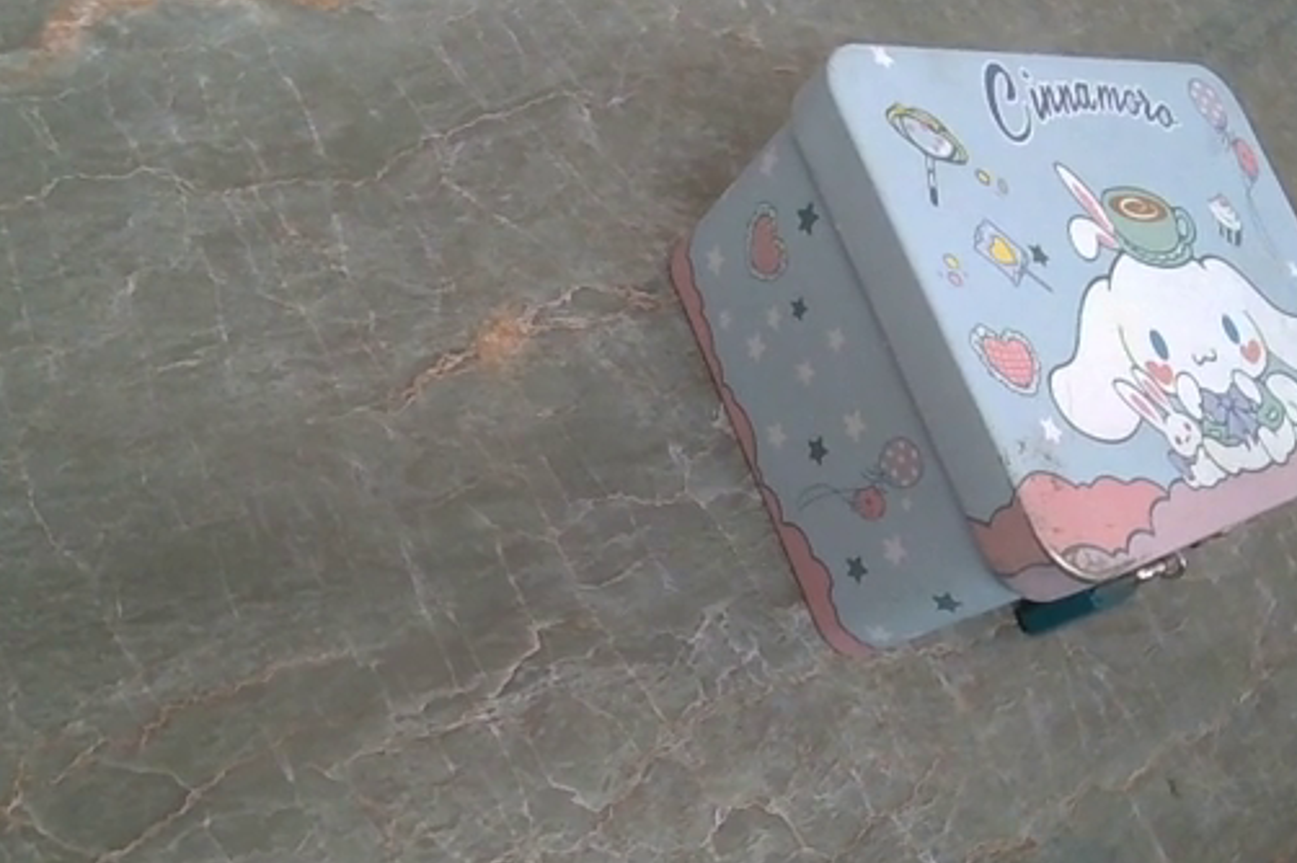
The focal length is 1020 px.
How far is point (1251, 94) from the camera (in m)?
0.503
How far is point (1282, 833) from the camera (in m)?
0.327
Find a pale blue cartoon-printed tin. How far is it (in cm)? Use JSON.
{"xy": [1014, 308], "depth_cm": 21.9}
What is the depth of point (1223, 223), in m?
0.277
